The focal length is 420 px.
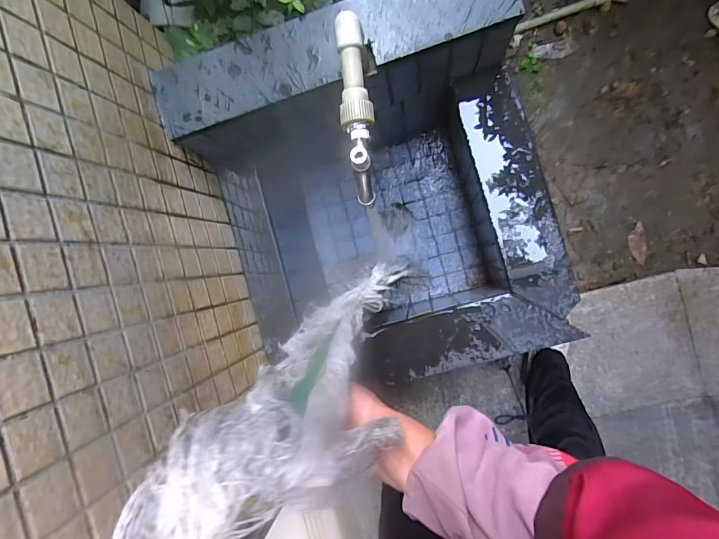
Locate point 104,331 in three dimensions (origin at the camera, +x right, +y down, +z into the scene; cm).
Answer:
(-27.1, 6.7, 45.5)

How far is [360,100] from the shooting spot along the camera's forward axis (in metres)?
0.51

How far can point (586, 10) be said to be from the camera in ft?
3.21

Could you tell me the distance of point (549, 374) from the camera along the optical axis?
0.90 meters

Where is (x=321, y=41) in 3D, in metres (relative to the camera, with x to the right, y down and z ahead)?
(-0.055, -0.334, 0.614)

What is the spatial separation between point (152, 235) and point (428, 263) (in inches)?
25.59

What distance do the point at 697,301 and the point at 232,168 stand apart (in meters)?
1.11

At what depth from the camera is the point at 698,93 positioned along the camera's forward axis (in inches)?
37.71

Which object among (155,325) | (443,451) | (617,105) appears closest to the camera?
(443,451)

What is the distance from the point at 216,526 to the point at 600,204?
1088mm

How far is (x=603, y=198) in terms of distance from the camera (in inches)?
40.05

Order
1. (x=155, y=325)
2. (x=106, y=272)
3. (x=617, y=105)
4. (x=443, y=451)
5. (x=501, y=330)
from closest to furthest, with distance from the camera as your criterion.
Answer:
(x=443, y=451)
(x=106, y=272)
(x=155, y=325)
(x=501, y=330)
(x=617, y=105)

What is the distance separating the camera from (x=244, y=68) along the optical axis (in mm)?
631

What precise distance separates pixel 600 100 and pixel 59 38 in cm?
107.1

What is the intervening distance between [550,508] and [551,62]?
41.72 inches

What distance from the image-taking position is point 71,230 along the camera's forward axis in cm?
44.8

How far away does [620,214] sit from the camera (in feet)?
3.34

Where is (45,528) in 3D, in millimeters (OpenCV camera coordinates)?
(-253, 210, 345)

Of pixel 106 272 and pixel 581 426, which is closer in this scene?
pixel 106 272

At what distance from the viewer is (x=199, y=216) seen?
2.360 ft

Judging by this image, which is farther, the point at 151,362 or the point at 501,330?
the point at 501,330

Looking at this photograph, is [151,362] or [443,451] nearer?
[443,451]

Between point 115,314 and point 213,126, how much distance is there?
0.32 m
